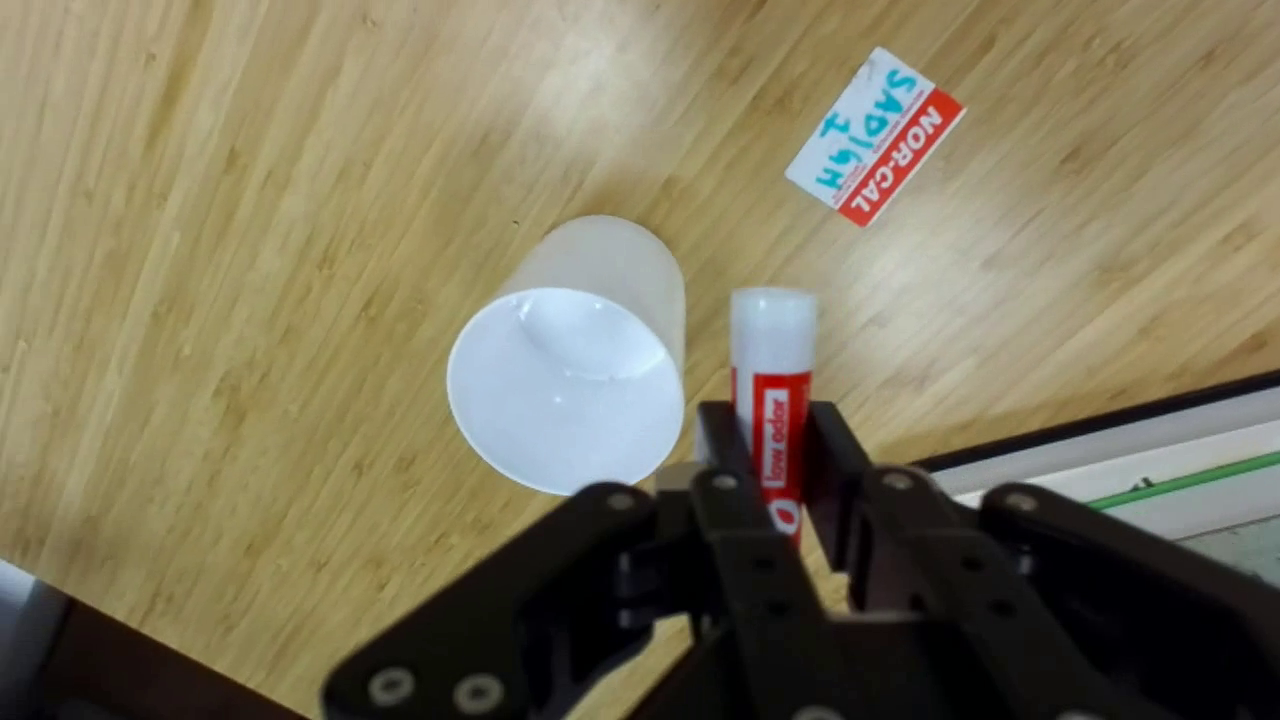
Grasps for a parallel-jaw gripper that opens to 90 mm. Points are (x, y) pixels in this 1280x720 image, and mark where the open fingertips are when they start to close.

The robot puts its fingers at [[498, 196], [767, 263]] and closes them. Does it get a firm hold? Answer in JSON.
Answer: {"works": false, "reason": "slips"}

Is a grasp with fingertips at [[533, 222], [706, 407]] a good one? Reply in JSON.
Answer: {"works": true}

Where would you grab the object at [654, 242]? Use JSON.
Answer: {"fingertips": [[466, 292], [704, 381]]}

